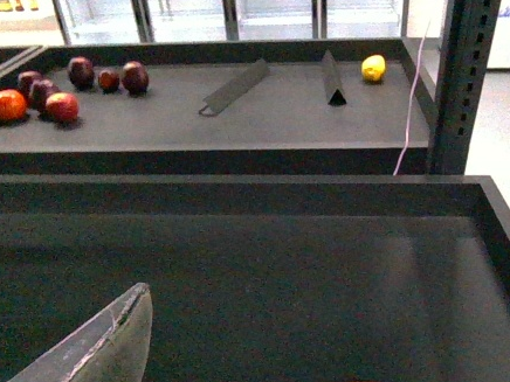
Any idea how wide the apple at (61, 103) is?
7.8 cm

